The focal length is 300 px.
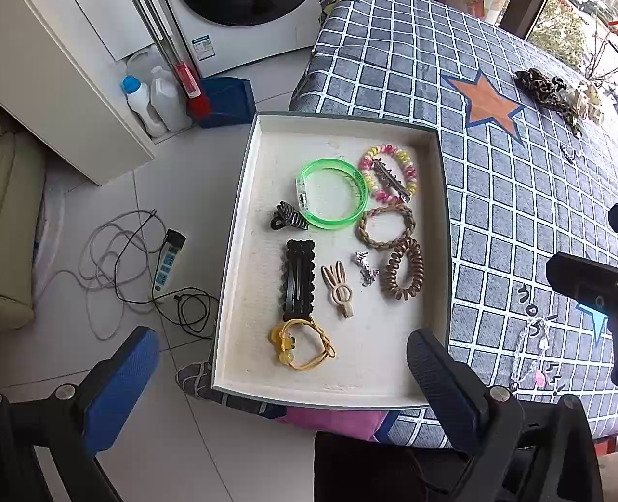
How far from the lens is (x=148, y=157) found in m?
0.960

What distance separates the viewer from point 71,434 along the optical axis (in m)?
0.044

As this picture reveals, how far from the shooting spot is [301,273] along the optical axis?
0.951ft

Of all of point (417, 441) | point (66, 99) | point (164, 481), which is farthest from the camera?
point (164, 481)

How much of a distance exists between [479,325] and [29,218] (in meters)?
1.331

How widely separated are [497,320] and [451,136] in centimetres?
23.6

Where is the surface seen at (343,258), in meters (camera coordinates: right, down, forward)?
(0.034, 0.008, 0.298)

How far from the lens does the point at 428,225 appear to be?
1.005ft

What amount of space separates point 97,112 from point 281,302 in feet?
2.768

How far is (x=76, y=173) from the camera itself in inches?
38.45

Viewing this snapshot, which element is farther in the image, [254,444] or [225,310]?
[254,444]

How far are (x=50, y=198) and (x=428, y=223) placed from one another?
1409mm

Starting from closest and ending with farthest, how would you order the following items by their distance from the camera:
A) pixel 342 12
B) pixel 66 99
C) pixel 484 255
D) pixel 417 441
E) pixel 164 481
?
pixel 417 441 < pixel 484 255 < pixel 342 12 < pixel 66 99 < pixel 164 481

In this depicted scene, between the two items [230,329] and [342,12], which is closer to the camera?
[230,329]

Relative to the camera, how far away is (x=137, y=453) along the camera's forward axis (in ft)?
2.356

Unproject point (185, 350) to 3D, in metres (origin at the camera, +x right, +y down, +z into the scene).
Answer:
(-0.369, 0.307, 0.814)

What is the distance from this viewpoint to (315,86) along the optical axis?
348 millimetres

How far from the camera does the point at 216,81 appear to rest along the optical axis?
3.216 ft

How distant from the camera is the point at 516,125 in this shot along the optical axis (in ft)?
1.139

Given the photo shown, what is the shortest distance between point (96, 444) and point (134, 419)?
39.78 inches

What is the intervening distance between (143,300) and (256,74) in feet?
3.221

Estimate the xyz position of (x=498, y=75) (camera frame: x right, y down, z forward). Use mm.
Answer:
(345, -303, 379)
